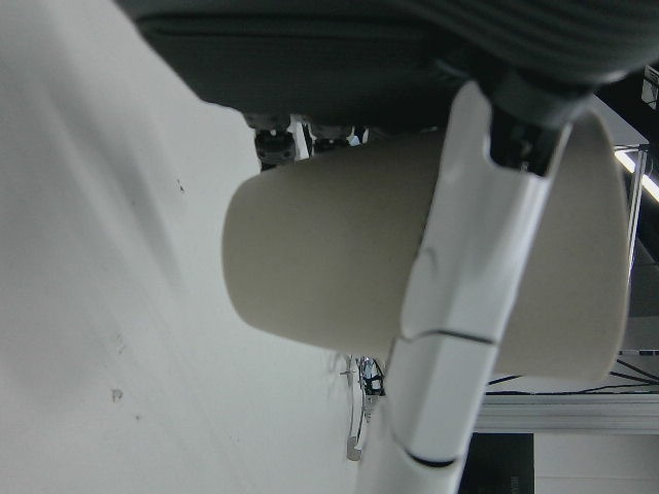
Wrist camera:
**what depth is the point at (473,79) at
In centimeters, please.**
Around 7.5 centimeters.

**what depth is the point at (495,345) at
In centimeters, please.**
Around 8.0 centimeters.

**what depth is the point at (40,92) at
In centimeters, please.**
Around 21.6 centimeters.

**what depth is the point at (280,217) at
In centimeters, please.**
Around 12.6 centimeters.

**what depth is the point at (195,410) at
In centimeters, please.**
Around 32.0 centimeters.

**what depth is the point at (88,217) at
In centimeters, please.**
Around 23.9 centimeters.

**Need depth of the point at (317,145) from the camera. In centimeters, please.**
It's 16.2 centimeters away.

